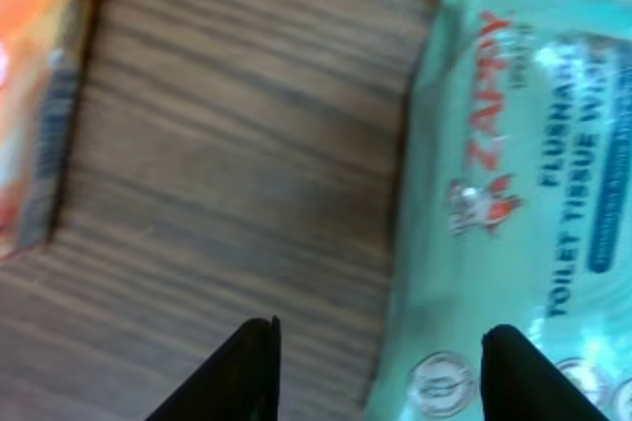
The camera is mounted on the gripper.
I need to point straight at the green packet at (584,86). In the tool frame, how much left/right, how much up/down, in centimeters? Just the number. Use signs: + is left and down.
-3.9, -2.9
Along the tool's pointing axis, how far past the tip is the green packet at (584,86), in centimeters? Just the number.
4.2
